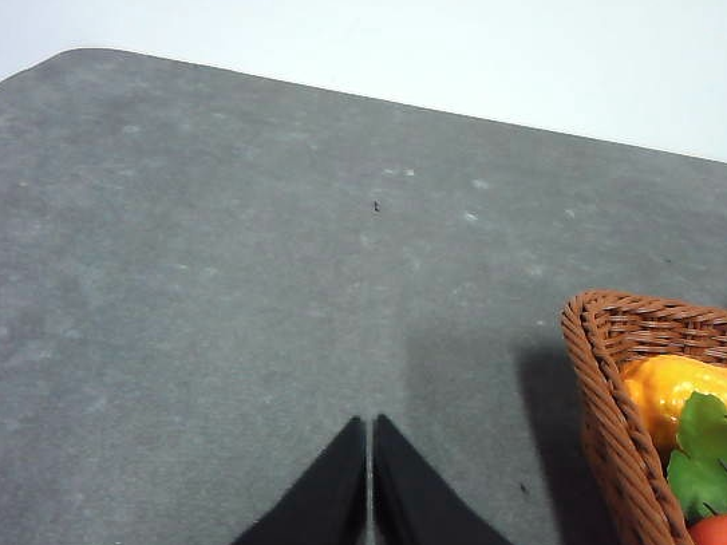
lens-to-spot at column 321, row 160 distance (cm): 54.8
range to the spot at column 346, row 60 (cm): 70.9
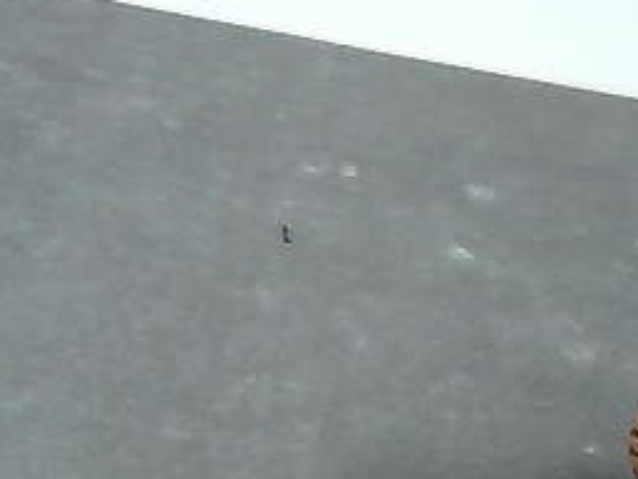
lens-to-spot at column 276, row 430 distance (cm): 36.2
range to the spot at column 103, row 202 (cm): 48.2
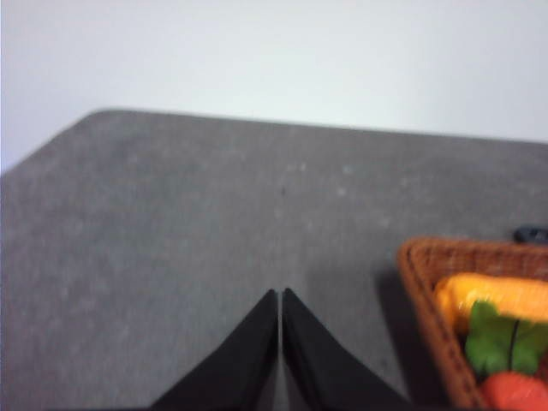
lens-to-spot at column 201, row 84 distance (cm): 71.9
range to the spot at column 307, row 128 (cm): 74.7
